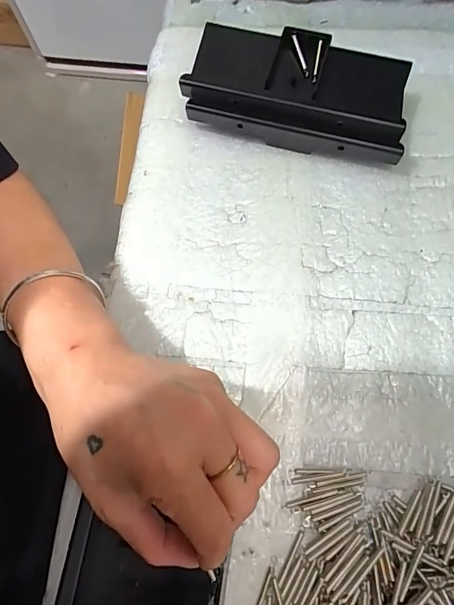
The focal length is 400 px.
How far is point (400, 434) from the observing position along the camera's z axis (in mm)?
249

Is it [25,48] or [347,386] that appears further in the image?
[25,48]

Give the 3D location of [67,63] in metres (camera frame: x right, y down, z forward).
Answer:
(-0.563, -0.845, 1.407)

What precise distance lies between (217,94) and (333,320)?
187mm

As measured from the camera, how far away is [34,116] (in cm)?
127.9

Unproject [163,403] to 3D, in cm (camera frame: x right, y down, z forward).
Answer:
(-2.8, 4.5, 17.6)

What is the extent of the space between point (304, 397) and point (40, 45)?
1.60 meters

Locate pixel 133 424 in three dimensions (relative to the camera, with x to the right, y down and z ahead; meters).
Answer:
(-0.040, 0.052, 0.170)

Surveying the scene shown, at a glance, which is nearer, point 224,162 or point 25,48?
point 224,162

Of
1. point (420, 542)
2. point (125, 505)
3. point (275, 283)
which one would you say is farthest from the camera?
point (275, 283)

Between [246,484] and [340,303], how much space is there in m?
0.15

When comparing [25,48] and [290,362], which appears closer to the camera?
[290,362]

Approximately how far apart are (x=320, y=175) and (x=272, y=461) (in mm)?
224

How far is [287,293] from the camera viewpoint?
0.28 m

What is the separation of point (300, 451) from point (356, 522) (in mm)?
49

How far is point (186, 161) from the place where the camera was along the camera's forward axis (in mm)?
319

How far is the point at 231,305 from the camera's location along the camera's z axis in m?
0.28

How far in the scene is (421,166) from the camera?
1.047ft

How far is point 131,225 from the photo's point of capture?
0.30 meters

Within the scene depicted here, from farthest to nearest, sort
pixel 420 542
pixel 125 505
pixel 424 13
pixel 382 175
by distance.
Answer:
pixel 424 13 → pixel 382 175 → pixel 420 542 → pixel 125 505

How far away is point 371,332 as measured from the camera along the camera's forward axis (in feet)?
0.89

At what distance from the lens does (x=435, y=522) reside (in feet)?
0.74

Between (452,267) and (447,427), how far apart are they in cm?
11.3
